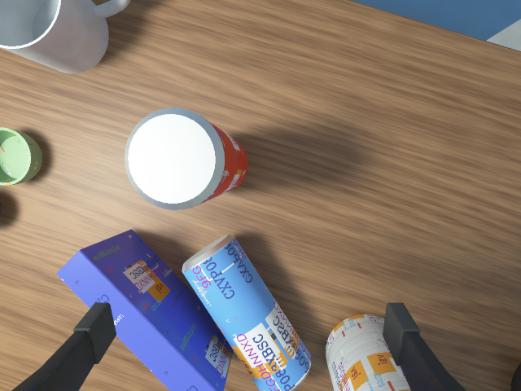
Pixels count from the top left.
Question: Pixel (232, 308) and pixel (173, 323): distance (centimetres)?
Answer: 4.7

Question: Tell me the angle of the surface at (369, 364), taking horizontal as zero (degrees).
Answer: 90

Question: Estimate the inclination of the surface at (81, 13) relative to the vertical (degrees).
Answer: 2

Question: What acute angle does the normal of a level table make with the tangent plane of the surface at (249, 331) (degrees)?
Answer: 85

